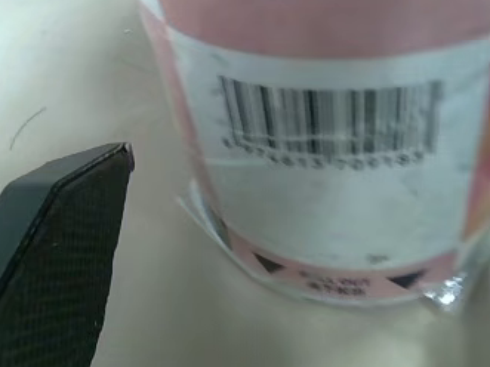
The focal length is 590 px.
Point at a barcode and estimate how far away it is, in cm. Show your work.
Position in the image: (326, 125)
Edges: (227, 116), (438, 121)
Apparent span = sqrt((438 - 227)**2 + (121 - 116)**2) = 211 px
Real span ~ 2.4 cm
Depth = focal length * real span / apparent span = 590 * 2.4 / 211 = 6.7 cm
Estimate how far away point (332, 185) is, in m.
0.073
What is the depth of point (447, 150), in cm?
7.0
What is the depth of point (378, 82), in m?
0.060
